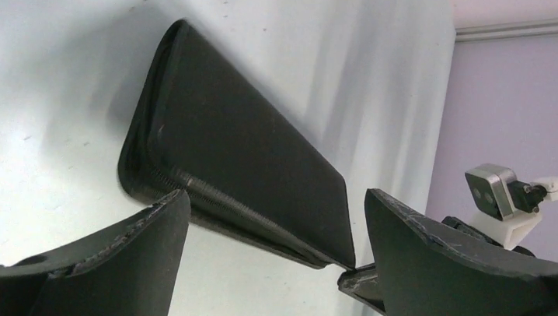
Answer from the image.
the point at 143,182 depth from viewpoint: 18.1 cm
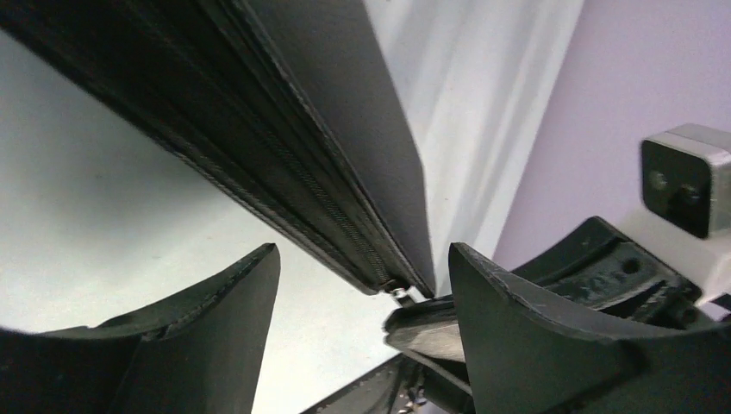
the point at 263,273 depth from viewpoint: 12.7 cm
